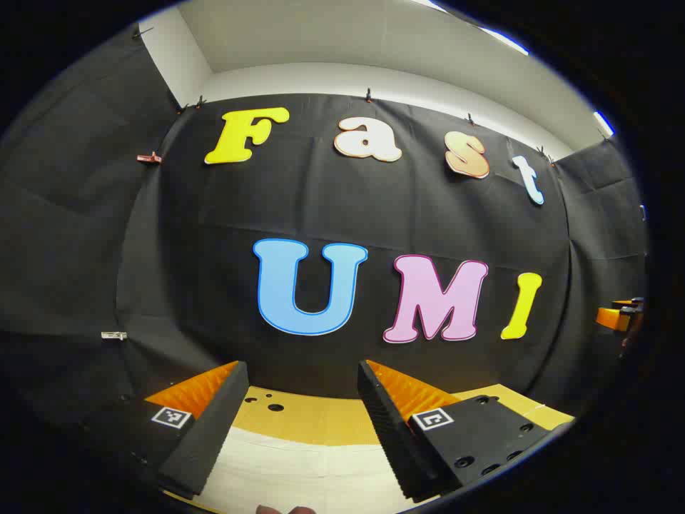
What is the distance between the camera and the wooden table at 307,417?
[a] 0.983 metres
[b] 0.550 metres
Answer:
b
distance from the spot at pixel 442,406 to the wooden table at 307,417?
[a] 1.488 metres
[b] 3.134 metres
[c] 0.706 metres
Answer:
c
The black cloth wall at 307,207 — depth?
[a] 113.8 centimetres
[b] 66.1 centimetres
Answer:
b
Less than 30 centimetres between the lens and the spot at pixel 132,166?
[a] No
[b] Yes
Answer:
a
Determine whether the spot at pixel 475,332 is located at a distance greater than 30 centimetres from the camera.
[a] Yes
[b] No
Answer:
a
